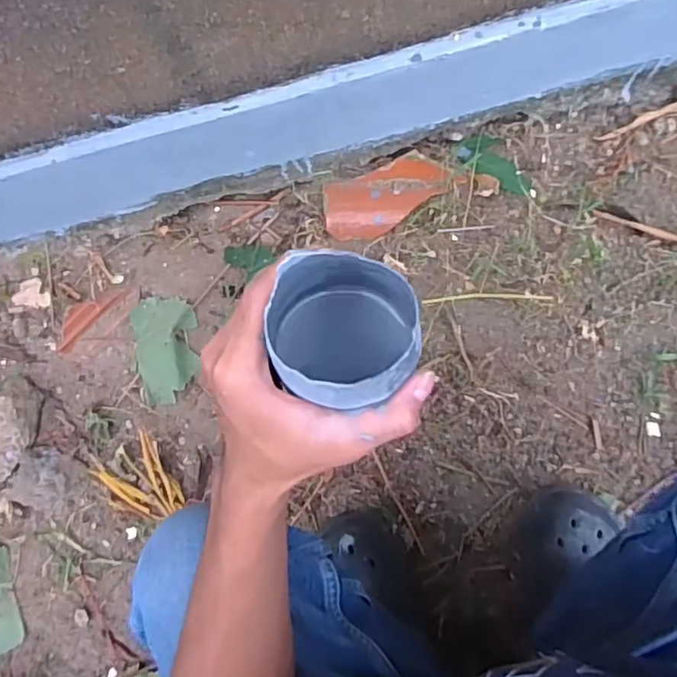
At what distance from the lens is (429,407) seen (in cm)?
77.3

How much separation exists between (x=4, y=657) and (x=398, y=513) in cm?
53.4

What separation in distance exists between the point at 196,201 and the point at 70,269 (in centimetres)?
19.8

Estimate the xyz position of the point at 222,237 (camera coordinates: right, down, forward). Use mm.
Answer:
(-165, -142, 846)

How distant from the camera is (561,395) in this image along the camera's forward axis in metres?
0.787

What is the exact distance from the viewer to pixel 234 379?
0.285 metres

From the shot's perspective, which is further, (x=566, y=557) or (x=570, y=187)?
(x=570, y=187)

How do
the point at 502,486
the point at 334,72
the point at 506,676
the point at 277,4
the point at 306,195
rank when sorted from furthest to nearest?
the point at 306,195
the point at 502,486
the point at 334,72
the point at 277,4
the point at 506,676

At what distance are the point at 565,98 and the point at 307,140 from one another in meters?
0.338

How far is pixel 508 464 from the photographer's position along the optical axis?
2.517ft

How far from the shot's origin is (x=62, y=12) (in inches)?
18.21

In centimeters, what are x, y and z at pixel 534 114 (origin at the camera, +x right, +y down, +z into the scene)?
(24.9, -28.8, 80.1)

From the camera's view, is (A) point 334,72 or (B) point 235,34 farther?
(A) point 334,72

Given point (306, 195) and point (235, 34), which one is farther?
point (306, 195)

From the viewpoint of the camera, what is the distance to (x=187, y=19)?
506mm

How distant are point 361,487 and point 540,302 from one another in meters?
0.328

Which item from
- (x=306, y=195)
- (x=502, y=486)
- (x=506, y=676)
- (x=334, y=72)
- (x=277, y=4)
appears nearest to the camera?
(x=506, y=676)

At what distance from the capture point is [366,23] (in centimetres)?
57.2

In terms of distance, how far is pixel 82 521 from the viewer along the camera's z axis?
767 mm

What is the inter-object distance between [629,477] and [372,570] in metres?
0.333

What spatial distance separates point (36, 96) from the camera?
0.545 m

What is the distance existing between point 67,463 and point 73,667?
0.250 meters

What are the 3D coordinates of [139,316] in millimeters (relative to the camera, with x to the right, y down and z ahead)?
(-277, -31, 819)
